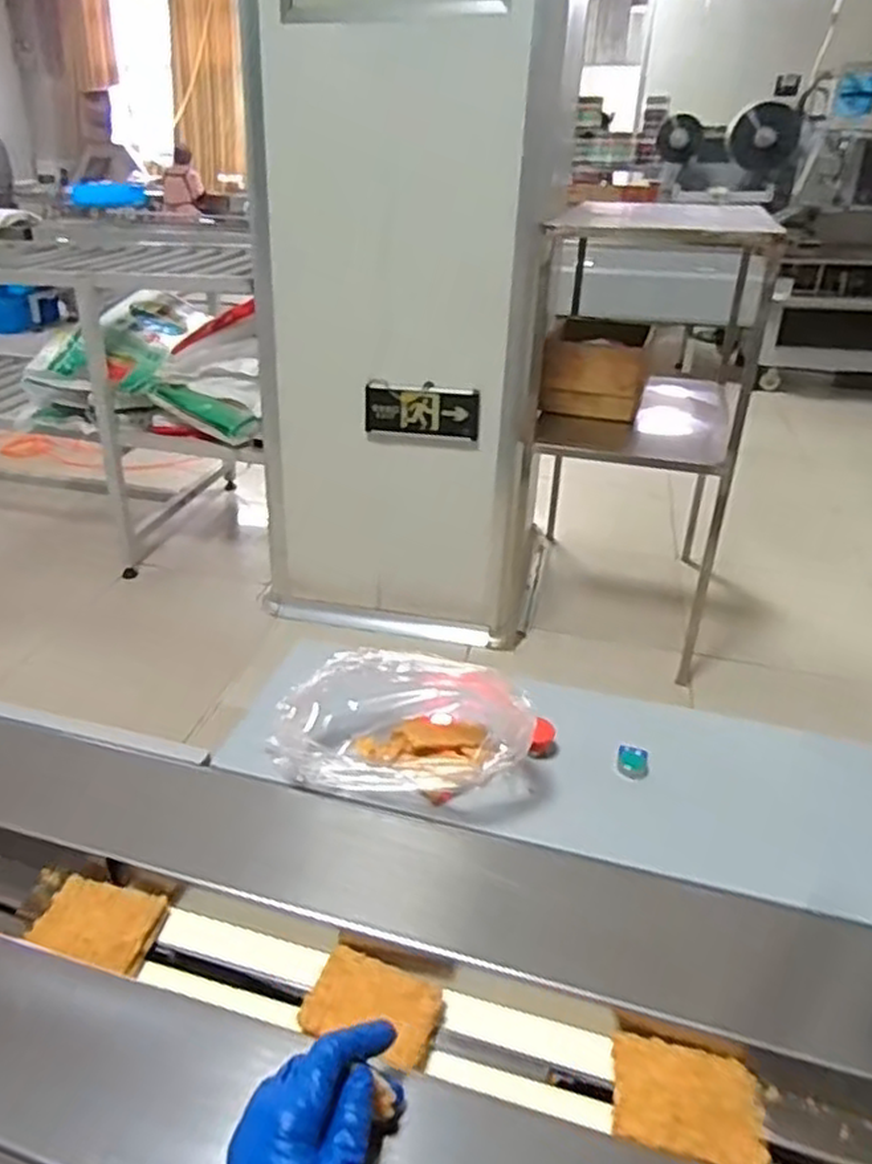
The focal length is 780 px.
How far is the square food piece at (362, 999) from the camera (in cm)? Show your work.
Endpoints: (314, 983), (437, 1035)
True size ≈ 9.6 cm
Size in the image = √((437 - 314)² + (1035 - 983)²) = 134 px
Depth = focal length · true size / size in the image = 780 · 9.6 / 134 = 55.9 cm
